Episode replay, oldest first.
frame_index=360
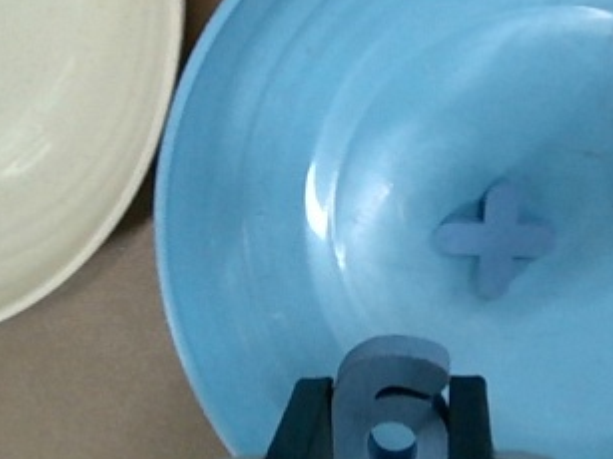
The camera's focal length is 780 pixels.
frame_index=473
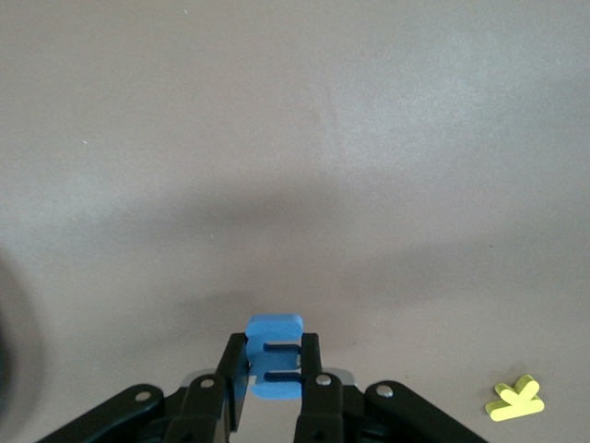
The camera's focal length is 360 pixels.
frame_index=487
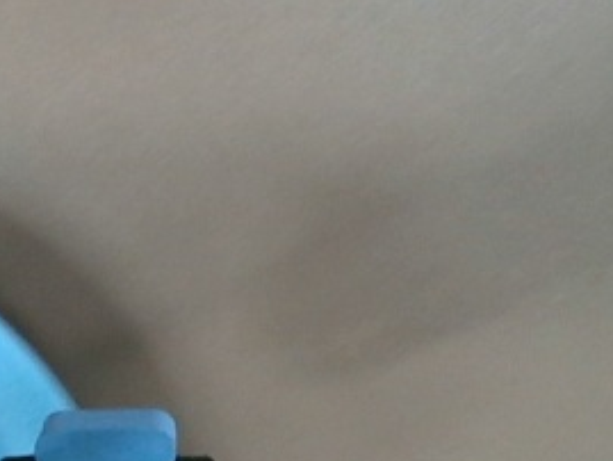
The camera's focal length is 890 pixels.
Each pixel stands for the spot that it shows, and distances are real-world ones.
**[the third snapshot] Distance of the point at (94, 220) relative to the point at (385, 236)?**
7.3 centimetres

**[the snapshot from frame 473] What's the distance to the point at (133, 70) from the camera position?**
21.8 centimetres

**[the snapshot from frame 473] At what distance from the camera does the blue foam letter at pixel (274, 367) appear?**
15.1 centimetres

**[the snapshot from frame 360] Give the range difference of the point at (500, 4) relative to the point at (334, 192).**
-2.8 centimetres

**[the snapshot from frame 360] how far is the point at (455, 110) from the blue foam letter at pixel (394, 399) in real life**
8.4 centimetres

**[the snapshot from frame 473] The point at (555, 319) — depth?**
22.2 centimetres

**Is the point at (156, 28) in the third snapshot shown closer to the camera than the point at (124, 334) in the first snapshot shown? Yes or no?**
yes

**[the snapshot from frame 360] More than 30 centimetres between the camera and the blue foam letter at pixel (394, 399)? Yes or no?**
no

